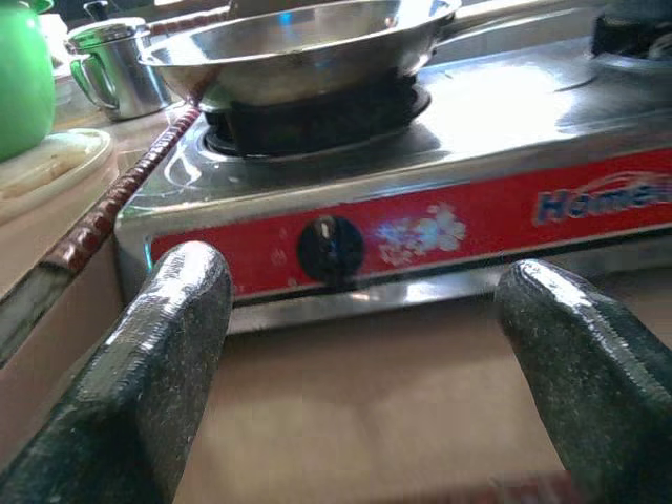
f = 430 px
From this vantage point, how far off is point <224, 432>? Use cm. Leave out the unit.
24.7
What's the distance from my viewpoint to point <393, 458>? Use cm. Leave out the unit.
22.0
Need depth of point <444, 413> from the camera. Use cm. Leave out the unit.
23.6
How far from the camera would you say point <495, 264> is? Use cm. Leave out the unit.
26.4
